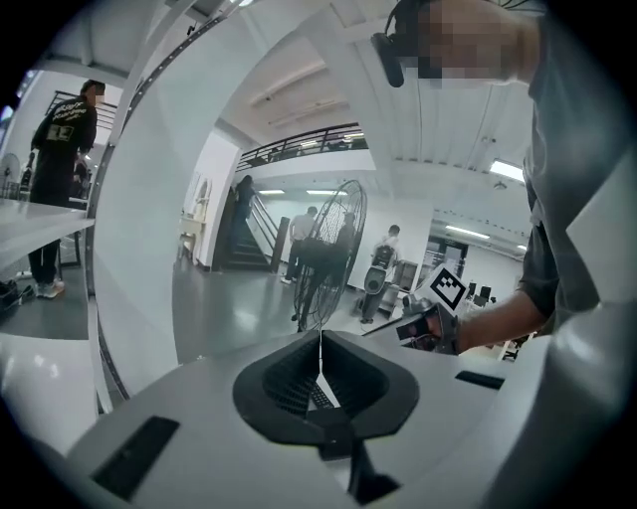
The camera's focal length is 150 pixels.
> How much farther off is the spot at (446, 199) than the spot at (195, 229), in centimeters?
The spot at (446, 199) is farther by 40cm.
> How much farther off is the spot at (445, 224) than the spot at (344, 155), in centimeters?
The spot at (445, 224) is farther by 67cm.
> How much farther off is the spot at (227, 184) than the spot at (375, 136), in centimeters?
The spot at (227, 184) is farther by 45cm.
